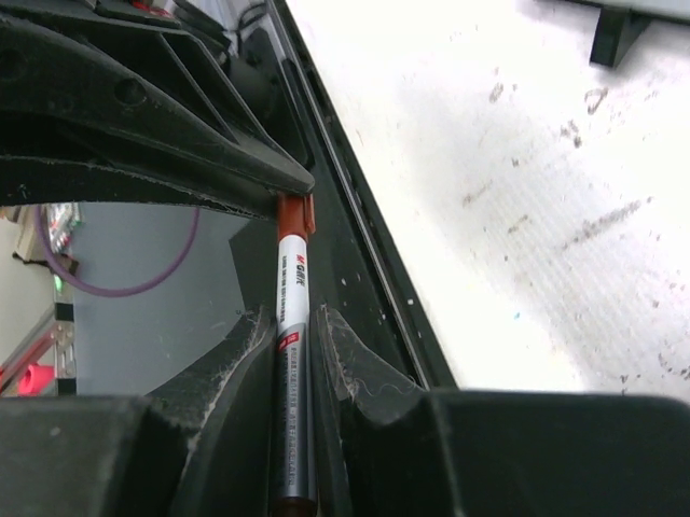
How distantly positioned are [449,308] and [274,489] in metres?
0.227

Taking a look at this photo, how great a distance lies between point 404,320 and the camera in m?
0.324

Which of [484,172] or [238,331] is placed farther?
[484,172]

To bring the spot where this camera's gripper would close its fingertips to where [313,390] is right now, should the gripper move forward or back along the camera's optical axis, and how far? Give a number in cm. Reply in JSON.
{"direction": "back", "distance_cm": 3.5}

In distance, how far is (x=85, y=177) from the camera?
0.464 feet

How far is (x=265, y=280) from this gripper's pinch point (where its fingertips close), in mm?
271

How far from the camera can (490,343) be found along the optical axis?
28.4 cm

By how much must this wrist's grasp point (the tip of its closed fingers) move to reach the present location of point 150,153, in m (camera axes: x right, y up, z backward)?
(-0.050, 0.054, -0.005)

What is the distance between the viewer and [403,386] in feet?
0.274

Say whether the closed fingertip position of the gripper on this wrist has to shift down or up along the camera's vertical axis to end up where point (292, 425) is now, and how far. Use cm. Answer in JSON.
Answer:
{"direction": "down", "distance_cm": 1.9}

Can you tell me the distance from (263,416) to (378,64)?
13.62 inches

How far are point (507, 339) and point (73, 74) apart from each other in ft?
0.816

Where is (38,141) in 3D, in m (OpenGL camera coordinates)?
(-0.090, 0.035, -0.129)

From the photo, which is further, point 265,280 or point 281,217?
point 265,280

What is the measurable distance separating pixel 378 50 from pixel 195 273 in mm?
285

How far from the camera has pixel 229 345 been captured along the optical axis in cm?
10.2

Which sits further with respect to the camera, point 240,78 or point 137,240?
point 137,240

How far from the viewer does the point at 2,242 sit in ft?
7.380

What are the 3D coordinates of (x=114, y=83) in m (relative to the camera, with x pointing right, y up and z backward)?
(-0.065, 0.050, -0.126)

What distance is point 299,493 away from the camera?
0.296 feet

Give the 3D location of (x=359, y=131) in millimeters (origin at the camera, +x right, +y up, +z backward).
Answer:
(11, 102, -380)

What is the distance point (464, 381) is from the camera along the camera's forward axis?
289mm

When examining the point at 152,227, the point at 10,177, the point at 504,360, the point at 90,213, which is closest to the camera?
the point at 10,177

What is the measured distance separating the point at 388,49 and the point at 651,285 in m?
0.255

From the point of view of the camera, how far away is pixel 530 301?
10.77 inches

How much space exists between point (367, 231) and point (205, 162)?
210 mm

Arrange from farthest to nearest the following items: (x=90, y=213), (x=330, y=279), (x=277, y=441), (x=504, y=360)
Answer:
(x=90, y=213) → (x=330, y=279) → (x=504, y=360) → (x=277, y=441)
